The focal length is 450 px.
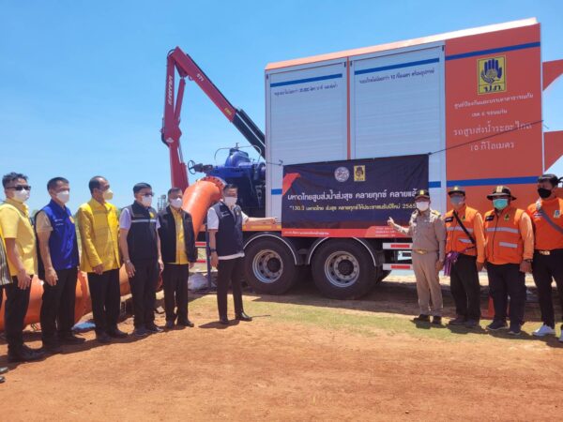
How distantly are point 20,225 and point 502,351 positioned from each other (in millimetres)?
5106

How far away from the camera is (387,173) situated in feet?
24.4

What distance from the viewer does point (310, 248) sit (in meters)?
8.17

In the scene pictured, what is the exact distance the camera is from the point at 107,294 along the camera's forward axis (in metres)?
5.41

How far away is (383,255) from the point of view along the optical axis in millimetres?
7758

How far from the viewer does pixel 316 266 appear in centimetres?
801

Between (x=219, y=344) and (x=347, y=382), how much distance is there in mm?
1757

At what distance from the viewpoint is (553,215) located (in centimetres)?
536

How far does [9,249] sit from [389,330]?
4.39 m

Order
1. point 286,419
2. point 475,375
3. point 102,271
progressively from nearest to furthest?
point 286,419
point 475,375
point 102,271

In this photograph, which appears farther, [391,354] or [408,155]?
[408,155]

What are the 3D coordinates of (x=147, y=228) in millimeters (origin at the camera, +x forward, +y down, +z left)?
(5555, 214, 1646)

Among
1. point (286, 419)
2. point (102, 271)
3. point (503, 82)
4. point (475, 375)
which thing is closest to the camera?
point (286, 419)

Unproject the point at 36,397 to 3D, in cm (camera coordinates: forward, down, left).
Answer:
(357, 147, 194)

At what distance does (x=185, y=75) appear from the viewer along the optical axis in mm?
10688

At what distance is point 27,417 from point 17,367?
1406 millimetres

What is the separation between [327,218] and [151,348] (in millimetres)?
4000

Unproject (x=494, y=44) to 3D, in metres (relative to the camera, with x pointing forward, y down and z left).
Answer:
(6.72, -2.48, -3.17)

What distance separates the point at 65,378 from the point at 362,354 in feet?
9.26

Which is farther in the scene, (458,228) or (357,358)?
(458,228)

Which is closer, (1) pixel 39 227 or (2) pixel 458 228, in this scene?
(1) pixel 39 227

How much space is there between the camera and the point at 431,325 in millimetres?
5988

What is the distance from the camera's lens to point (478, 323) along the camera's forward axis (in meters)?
5.94
